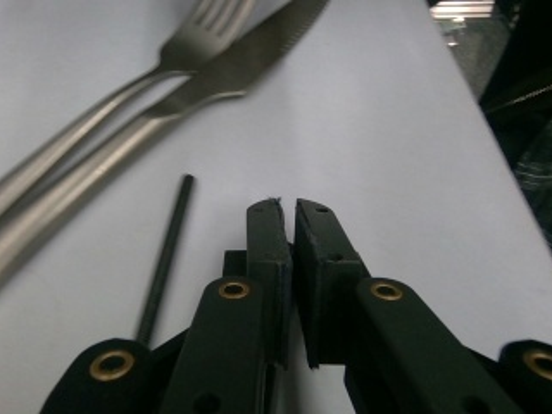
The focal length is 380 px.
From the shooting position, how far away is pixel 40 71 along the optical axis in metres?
0.141

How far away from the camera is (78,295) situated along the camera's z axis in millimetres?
104

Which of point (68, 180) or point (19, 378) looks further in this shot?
point (68, 180)

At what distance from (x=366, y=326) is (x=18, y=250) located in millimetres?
100

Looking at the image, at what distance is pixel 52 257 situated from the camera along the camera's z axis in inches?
4.27

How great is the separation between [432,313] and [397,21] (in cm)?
14.7

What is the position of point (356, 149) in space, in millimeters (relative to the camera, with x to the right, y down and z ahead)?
(28, -21, 135)

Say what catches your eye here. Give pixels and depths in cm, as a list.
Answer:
- thin black stick (166,250): 11.1 cm

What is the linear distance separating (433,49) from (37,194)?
6.41 inches

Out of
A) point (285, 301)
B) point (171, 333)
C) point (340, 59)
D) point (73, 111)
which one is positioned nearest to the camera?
point (285, 301)

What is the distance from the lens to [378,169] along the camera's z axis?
132mm

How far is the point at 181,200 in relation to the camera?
120 mm

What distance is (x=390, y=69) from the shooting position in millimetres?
154

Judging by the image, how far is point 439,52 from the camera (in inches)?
6.33

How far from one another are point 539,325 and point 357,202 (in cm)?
6.2

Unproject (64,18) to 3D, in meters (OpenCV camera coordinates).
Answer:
(-0.091, -0.082, 0.155)

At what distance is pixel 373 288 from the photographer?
0.228ft

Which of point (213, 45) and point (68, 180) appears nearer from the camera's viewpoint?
point (68, 180)
